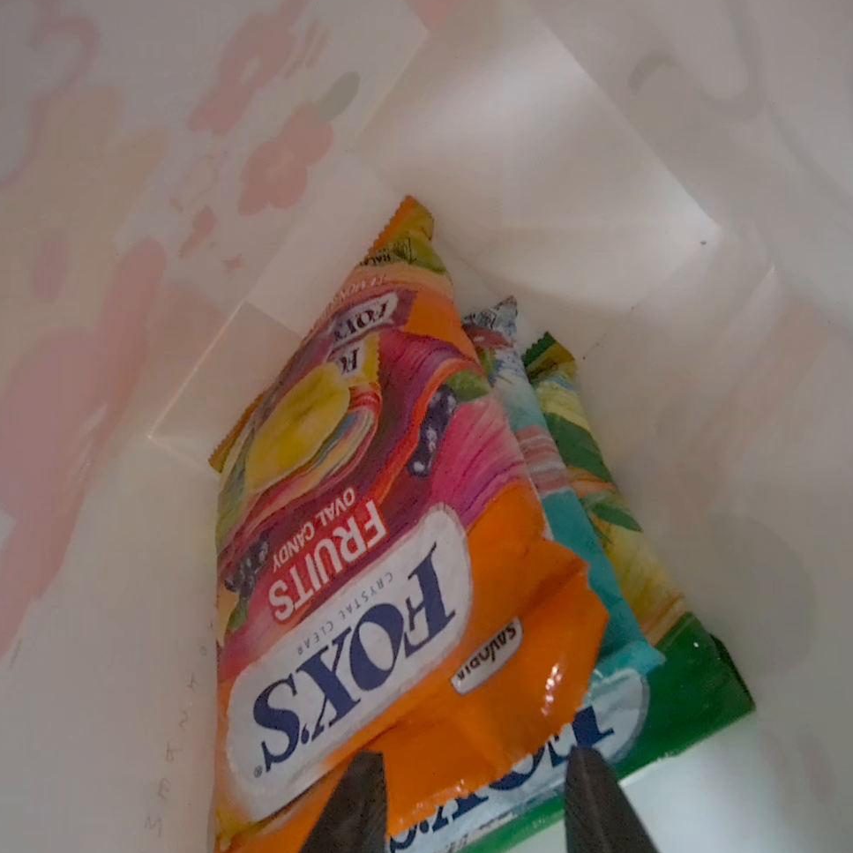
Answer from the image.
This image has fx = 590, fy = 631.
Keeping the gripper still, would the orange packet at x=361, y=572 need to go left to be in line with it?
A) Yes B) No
B
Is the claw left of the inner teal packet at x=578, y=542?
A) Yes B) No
A
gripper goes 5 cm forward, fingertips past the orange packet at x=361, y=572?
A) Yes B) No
B
